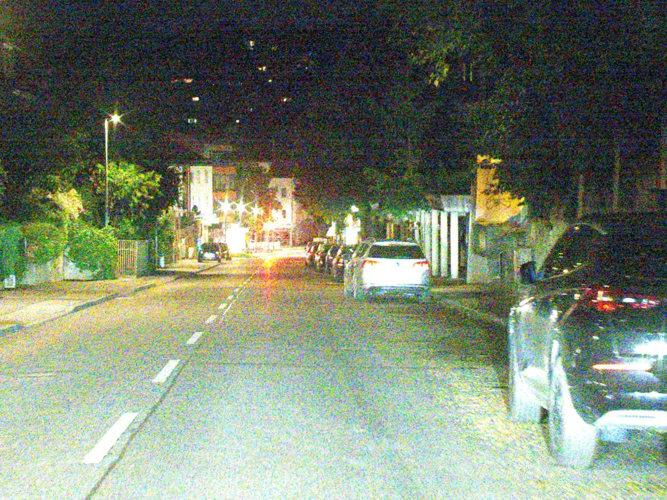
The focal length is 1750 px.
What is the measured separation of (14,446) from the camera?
1210 centimetres

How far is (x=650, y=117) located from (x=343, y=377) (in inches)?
561

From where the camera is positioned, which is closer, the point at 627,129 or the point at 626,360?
the point at 626,360

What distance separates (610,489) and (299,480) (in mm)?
1831

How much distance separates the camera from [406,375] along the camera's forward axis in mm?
18306

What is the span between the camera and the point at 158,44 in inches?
2848

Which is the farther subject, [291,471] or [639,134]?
[639,134]

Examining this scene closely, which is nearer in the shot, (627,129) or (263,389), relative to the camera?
(263,389)

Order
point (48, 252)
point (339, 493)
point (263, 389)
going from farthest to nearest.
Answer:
point (48, 252), point (263, 389), point (339, 493)

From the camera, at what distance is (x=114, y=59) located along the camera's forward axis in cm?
6982

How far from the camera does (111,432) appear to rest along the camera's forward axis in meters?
13.0

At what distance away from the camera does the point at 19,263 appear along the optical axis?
151 ft

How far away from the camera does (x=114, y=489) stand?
32.9ft

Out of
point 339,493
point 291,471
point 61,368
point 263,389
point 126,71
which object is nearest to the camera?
point 339,493

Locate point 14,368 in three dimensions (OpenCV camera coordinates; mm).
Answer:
(-3630, 1332, 19787)

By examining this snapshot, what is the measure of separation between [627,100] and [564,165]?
17.4ft

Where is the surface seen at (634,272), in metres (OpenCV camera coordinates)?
(1.79, 0.13, 10.47)

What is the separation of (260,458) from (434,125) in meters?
52.8

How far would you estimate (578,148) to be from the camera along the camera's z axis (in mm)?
35475

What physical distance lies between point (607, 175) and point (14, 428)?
68.8ft

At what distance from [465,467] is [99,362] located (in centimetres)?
976

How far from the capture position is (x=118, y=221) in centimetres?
7050

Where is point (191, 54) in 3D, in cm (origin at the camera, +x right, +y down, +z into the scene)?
(-591, -808, 7249)
